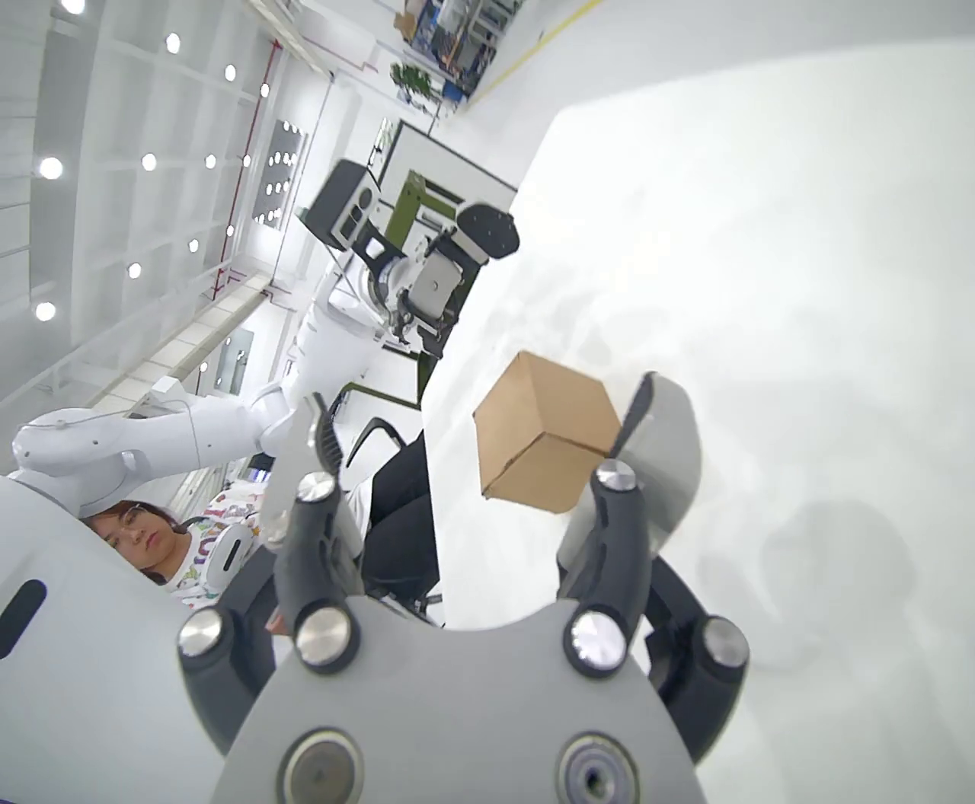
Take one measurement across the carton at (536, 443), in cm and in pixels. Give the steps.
True size: about 11.2 cm
Opposite edges: (512, 501), (569, 367)
Apparent size = sqrt((569 - 512)^2 + (501 - 367)^2) = 146 px
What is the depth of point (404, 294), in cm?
32.4
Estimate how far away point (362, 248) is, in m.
0.363
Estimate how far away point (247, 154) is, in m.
4.917
